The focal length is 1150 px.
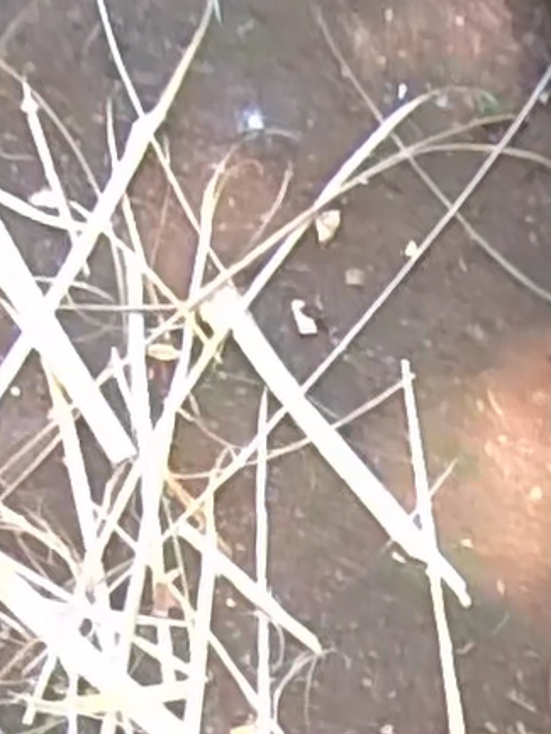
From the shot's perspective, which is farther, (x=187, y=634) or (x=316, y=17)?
(x=316, y=17)

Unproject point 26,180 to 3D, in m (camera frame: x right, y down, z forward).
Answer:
(-0.156, -0.116, 0.721)

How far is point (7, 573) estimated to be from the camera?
59.6 cm

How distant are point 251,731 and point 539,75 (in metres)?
0.476

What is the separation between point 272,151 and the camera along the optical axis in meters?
0.741

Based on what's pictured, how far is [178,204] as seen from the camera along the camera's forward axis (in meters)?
0.722

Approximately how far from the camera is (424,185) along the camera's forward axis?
744 mm

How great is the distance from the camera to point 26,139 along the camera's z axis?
731 mm

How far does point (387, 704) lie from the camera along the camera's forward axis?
0.593 metres

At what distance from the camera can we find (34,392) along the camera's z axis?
2.157 feet

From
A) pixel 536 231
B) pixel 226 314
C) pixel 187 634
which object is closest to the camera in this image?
pixel 187 634

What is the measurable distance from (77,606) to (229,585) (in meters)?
0.084

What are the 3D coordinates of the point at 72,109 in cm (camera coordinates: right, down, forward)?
(-13.3, -16.7, 75.3)

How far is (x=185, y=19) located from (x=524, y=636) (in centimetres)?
46.1

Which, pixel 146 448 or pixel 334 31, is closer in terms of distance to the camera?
pixel 146 448

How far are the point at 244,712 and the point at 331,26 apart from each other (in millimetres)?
467

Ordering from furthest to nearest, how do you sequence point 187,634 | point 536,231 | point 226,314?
point 536,231
point 226,314
point 187,634

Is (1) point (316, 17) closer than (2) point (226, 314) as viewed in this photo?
No

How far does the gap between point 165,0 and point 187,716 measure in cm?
48.3

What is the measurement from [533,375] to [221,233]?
20.9 cm

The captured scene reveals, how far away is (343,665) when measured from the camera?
596 millimetres

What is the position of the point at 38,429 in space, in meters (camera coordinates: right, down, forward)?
(-0.135, 0.036, 0.644)

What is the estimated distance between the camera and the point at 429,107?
752 mm
